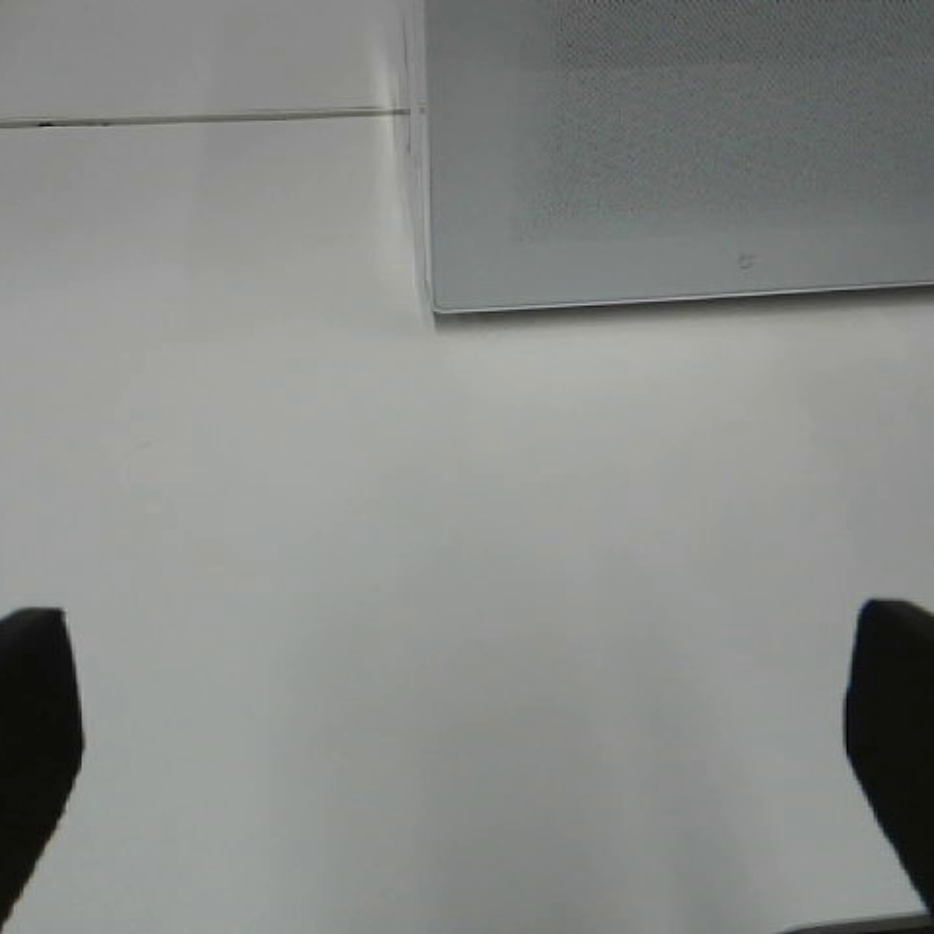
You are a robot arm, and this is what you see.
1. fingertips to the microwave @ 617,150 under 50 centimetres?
Yes.
